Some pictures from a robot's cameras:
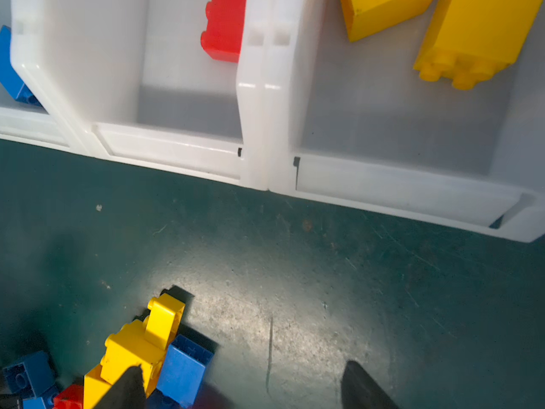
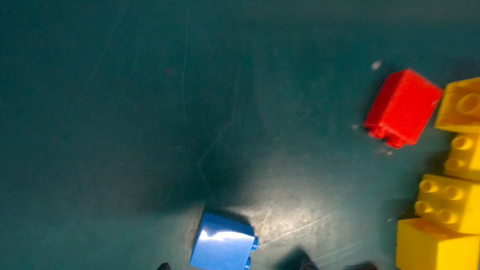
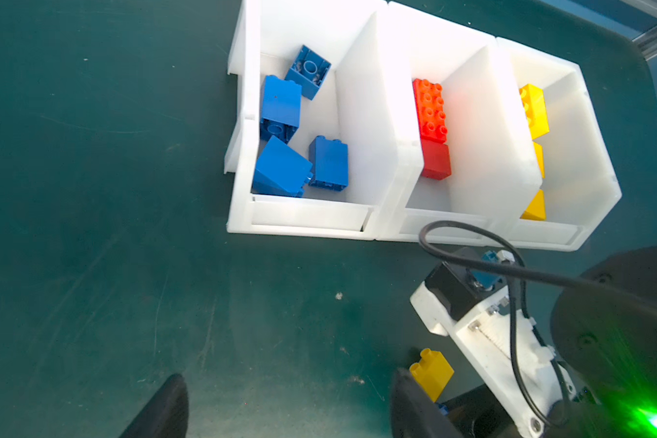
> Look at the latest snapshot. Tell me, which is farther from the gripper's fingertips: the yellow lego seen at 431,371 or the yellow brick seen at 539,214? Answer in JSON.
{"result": "yellow brick"}
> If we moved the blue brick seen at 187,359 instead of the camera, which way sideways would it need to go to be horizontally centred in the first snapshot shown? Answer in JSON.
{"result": "right"}
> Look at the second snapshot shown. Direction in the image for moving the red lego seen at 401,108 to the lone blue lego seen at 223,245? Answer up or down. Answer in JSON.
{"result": "down"}
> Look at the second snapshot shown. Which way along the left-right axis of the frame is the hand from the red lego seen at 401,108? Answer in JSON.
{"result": "left"}
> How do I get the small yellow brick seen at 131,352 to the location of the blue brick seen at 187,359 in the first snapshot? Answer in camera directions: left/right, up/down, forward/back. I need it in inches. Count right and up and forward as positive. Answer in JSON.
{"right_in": 1.6, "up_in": -0.3, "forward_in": 0.2}
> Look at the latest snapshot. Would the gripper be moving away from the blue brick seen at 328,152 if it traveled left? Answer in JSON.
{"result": true}
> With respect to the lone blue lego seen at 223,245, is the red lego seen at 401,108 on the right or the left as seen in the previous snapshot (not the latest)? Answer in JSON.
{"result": "right"}
